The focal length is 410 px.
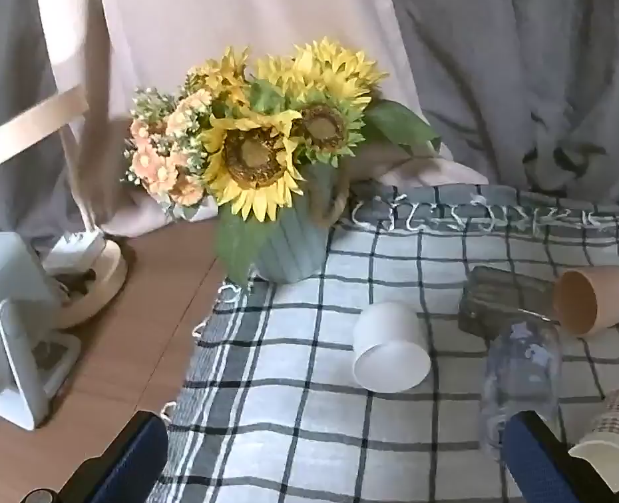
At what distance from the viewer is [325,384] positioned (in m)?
0.374

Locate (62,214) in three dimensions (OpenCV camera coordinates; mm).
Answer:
(-479, -85, 693)

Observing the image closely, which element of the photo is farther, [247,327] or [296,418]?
[247,327]

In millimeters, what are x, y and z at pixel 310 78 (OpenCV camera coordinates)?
(-1, -173, 384)

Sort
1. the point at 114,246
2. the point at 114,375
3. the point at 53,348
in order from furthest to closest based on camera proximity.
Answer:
1. the point at 114,246
2. the point at 53,348
3. the point at 114,375

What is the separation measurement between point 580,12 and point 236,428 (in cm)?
62.6

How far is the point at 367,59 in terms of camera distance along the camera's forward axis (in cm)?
46.0

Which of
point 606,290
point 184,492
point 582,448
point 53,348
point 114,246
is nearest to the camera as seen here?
point 582,448

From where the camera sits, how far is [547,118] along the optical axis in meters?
0.465

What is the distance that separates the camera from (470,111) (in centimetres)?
53.3

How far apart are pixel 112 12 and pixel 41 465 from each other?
578mm

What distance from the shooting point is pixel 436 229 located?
55.5cm

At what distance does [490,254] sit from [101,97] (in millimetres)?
647

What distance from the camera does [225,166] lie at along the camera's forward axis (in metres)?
0.341

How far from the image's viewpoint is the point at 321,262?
52.0 cm

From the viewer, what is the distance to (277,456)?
31.7cm

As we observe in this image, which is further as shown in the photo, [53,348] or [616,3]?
[53,348]

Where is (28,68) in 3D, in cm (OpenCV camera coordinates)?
(-51.3, -34.8, 56.3)

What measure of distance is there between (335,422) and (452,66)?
456 mm

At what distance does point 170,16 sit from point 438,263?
1.536 ft

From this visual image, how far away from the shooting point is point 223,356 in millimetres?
418

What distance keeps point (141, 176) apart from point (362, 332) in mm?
240

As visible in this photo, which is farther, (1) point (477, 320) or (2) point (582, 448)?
(1) point (477, 320)
